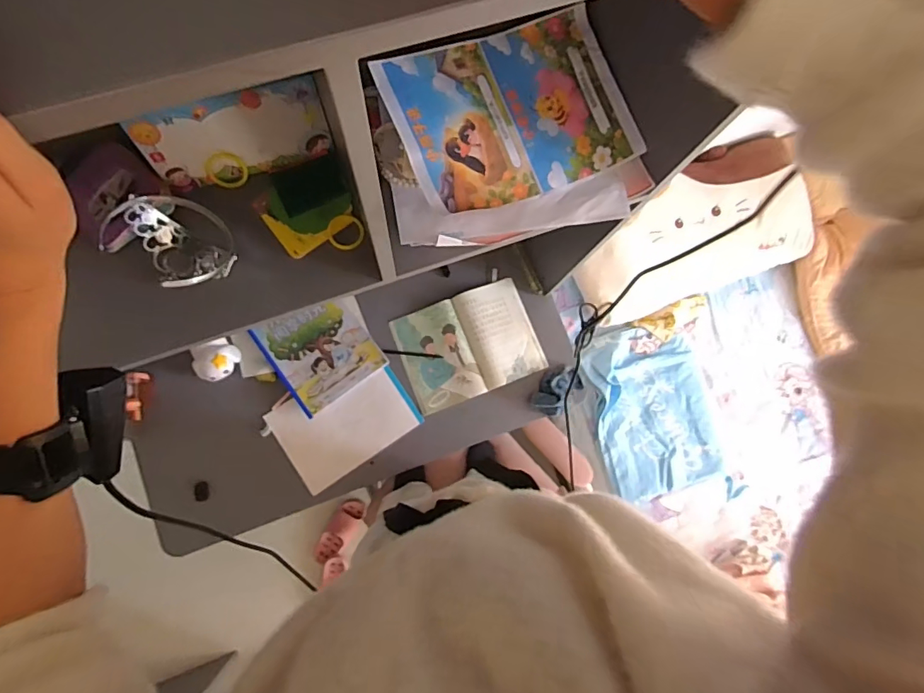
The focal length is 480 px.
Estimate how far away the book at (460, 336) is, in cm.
111.3
